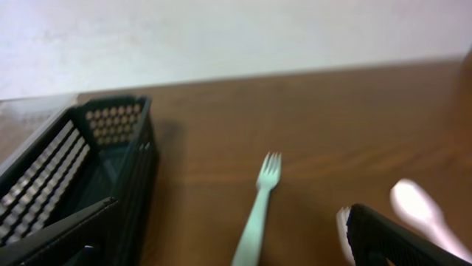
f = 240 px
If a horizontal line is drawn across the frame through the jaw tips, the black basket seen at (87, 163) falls above it.
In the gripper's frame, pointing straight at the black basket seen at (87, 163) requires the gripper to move down.
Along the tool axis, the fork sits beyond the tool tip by 9.5 centimeters.
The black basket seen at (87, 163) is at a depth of 36.3 centimeters.
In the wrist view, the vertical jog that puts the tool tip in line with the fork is 13.4 centimeters down.
